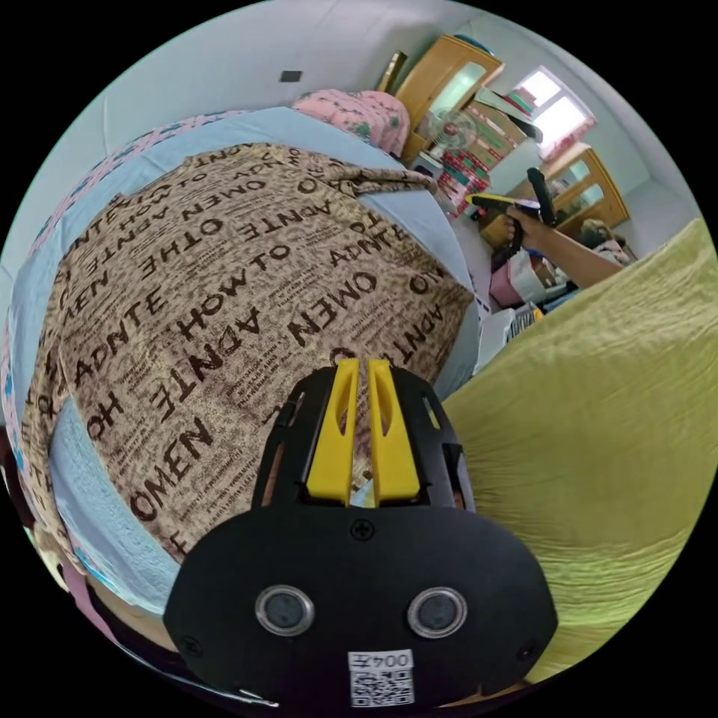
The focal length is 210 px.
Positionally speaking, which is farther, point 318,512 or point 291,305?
point 291,305

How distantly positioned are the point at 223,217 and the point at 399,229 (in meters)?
0.404

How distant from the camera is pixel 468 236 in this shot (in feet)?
9.295

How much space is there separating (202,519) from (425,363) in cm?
48.3

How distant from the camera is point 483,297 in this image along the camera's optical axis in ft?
8.215

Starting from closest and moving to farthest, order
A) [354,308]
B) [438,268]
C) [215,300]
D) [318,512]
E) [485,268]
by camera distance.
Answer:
[318,512] < [215,300] < [354,308] < [438,268] < [485,268]

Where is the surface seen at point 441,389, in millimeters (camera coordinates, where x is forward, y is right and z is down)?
(427, 173, 51)

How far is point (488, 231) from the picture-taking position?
2937 mm

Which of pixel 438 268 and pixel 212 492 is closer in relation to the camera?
pixel 212 492

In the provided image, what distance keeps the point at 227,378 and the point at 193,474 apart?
0.156m

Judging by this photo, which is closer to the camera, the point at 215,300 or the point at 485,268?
the point at 215,300

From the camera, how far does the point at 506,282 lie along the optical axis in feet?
7.632

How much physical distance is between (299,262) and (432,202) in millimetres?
628

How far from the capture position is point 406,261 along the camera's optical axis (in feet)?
1.554

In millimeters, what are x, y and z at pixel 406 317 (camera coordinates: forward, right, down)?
(428, 97, -99)

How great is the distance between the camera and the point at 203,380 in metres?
0.261

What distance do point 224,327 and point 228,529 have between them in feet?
1.058

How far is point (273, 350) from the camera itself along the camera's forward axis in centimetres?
31.4

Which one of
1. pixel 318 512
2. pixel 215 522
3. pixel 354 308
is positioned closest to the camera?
pixel 318 512

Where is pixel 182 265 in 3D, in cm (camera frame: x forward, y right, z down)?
(27.5, -32.0, -17.9)

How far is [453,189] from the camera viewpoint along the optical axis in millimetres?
2454

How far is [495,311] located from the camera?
254.5 cm

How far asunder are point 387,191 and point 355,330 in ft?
1.747
